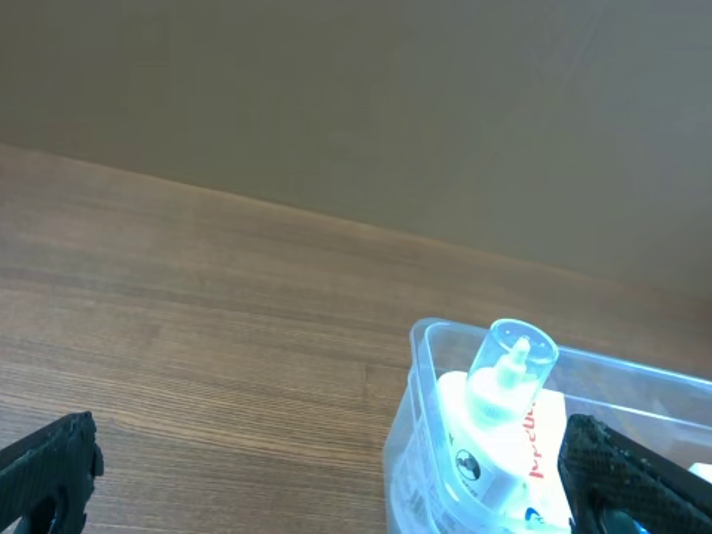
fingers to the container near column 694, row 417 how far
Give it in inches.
~12.7 in.
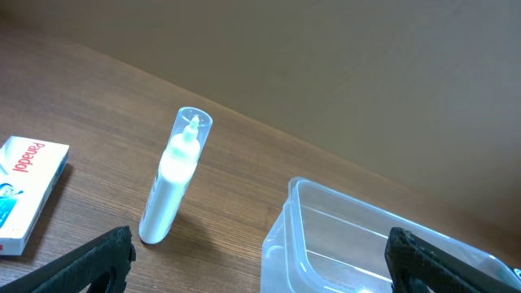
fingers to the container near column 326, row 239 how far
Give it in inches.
~9.6 in.
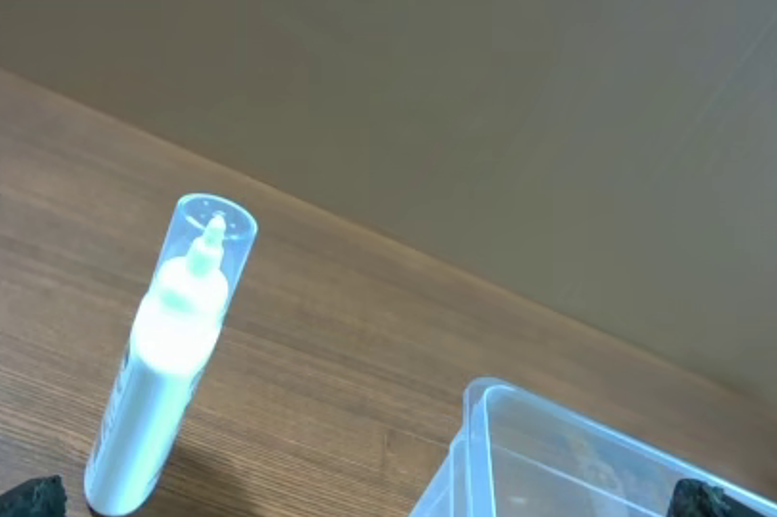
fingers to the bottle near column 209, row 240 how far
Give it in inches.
~5.8 in.
